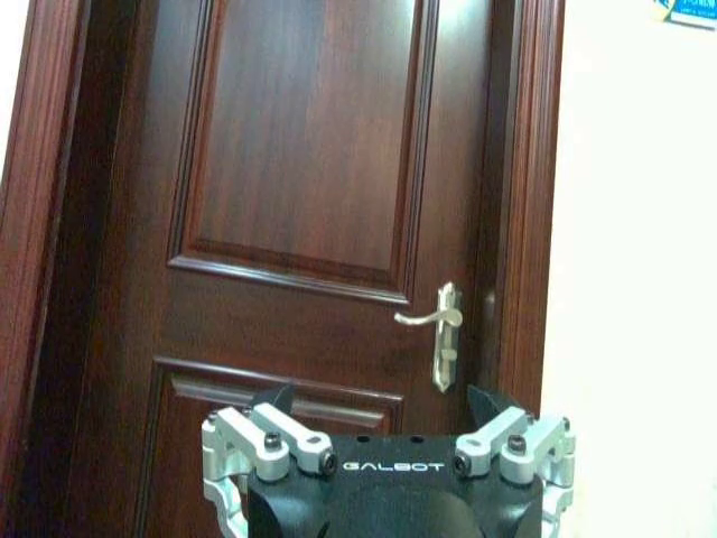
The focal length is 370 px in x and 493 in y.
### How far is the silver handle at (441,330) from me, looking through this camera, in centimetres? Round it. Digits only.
65

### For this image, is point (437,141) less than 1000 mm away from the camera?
yes

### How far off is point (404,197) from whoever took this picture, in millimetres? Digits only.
680

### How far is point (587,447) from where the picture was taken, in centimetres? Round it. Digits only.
57

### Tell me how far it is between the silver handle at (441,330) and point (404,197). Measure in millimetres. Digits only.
195

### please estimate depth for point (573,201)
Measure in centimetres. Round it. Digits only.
59

